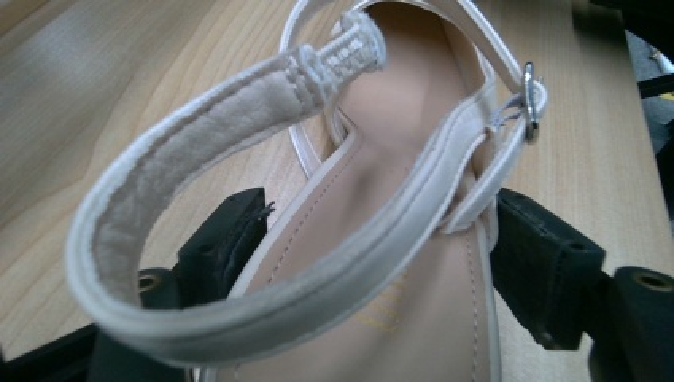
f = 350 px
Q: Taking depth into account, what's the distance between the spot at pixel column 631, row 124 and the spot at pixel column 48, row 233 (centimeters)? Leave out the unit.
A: 28.1
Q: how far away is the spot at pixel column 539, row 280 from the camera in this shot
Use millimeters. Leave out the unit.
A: 73
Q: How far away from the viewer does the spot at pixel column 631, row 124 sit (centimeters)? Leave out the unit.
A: 18.9
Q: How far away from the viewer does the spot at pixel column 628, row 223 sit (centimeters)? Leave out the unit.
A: 15.6
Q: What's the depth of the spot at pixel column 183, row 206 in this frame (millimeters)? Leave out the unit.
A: 135
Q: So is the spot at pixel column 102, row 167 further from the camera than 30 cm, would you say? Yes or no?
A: no
